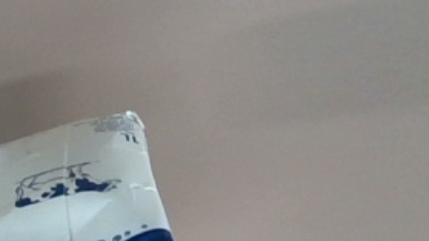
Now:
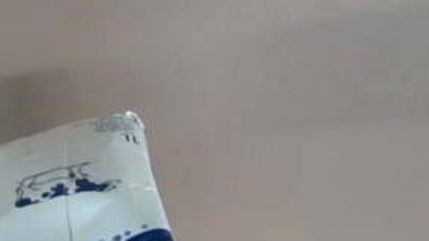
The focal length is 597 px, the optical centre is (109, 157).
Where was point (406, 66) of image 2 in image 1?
[355, 5]
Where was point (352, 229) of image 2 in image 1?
[313, 182]
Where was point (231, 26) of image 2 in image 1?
out of view
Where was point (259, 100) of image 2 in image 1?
[205, 49]
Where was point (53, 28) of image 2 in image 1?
out of view
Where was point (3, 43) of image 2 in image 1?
out of view
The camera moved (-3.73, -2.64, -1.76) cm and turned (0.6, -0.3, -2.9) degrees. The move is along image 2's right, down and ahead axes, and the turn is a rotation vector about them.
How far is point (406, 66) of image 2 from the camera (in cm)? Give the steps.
Match in image 1: (355, 5)
Lens distortion: small
Corrected for the turn = (355, 5) rotated by (-0.6, 0.3, 2.9) degrees = (365, 24)
Disparity in y = 24 - 66 = -42 px
Pixels from centre = 24 - 157 = -133 px
Depth = (focal length · move down - pixels from centre · move ahead) / disparity = (597 · (-2.64) - (-133) · (-1.76)) / (-42) = (-1576.08 - 234.08) / (-42) = -1810.16 / (-42) = 43.1 cm
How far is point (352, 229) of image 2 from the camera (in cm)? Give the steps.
Match in image 1: (313, 182)
Lens distortion: small
Corrected for the turn = (313, 182) rotated by (-0.6, 0.3, 2.9) degrees = (315, 199)
Disparity in x = 315 - 352 = -37 px
Pixels from centre = 315 - 109 = 206 px
Depth = (focal length · move right - pixels from centre · move ahead) / disparity = (597 · (-3.73) - 206 · (-1.76)) / (-37) = (-2226.81 - (-362.56)) / (-37) = -1864.25 / (-37) = 50.4 cm
